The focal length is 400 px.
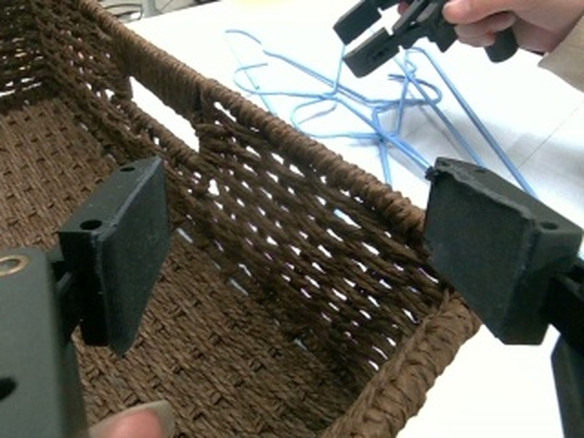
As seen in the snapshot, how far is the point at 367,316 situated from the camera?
0.171 meters

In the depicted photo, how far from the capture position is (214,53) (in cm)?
44.3

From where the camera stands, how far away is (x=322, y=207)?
0.164 meters

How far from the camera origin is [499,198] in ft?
0.285

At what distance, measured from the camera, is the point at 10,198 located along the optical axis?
0.260m

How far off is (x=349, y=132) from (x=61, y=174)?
24.4 cm

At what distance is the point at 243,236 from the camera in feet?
0.684

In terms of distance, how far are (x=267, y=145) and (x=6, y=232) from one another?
0.616 ft

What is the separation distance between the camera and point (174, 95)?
206 millimetres

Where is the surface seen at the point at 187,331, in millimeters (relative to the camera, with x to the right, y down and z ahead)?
(-58, 62, 214)

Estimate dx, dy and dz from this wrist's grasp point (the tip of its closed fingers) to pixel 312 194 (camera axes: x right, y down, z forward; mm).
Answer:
(9, -6, 57)

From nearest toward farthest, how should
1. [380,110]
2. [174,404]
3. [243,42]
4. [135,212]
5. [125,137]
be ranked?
[135,212]
[174,404]
[125,137]
[380,110]
[243,42]

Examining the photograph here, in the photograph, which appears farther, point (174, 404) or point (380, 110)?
point (380, 110)

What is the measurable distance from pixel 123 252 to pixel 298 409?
5.89 inches

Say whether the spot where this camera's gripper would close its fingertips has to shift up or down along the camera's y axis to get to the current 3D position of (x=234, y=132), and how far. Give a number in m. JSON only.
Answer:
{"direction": "up", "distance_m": 0.036}

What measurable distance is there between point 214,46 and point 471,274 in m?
0.439

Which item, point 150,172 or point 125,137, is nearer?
point 150,172

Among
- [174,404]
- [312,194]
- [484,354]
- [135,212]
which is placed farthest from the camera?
[484,354]

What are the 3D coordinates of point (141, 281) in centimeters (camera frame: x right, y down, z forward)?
(-3.5, 1.4, 8.9)

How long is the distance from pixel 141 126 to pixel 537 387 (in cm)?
28.0

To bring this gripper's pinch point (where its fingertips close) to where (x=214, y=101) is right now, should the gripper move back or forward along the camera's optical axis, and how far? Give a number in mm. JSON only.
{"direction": "forward", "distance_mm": 78}

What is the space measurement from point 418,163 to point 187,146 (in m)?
0.210

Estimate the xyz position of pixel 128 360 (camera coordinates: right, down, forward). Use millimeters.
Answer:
(-84, 73, 199)

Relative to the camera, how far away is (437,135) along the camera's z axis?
1.263 feet

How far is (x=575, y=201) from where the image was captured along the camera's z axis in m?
0.341

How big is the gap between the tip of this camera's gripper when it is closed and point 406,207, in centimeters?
5.0

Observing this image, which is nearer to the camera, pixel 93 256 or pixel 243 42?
pixel 93 256
